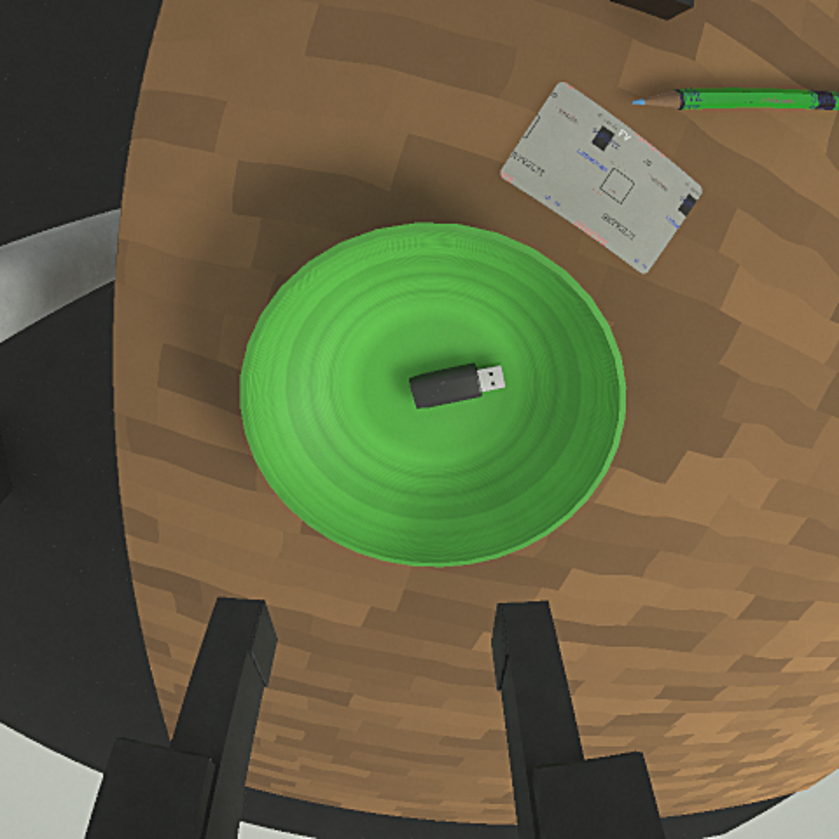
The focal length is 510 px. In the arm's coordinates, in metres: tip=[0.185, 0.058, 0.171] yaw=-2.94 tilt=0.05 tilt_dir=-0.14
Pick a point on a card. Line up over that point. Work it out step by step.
Card: pixel (602, 177)
Where the gripper would land: (411, 389)
Error right in the picture: about 0.085 m
Error up in the picture: about 0.105 m
Picture right, in the arm's axes = (cos(yaw), sin(yaw)) = (cos(-2.94), sin(-2.94)) = (-0.980, -0.200)
Picture up, in the arm's axes = (-sin(yaw), cos(yaw)) = (0.200, -0.980)
Move = error right * picture right + error up * picture up = 0.085 * (-0.980, -0.200) + 0.105 * (0.200, -0.980) = (-0.062, -0.120) m
Goal = tip + move = (0.185, 0.058) + (-0.062, -0.120) = (0.123, -0.062) m
Distance to move = sqrt((-0.062)^2 + (-0.120)^2) = 0.135 m
Already lined up (within 0.02 m)? 0.135 >= 0.02, so no
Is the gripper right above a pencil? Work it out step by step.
Pencil: pixel (759, 98)
Where the gripper would land: (411, 389)
Error right in the picture: about 0.161 m
Error up in the picture: about 0.158 m
Picture right, in the arm's axes = (cos(yaw), sin(yaw)) = (cos(-2.94), sin(-2.94)) = (-0.980, -0.200)
Picture up, in the arm's axes = (-sin(yaw), cos(yaw)) = (0.200, -0.980)
Move = error right * picture right + error up * picture up = 0.161 * (-0.980, -0.200) + 0.158 * (0.200, -0.980) = (-0.126, -0.187) m
Goal = tip + move = (0.185, 0.058) + (-0.126, -0.187) = (0.059, -0.129) m
Distance to move = sqrt((-0.126)^2 + (-0.187)^2) = 0.225 m
Lined up (within 0.02 m)? 0.225 >= 0.02, so no
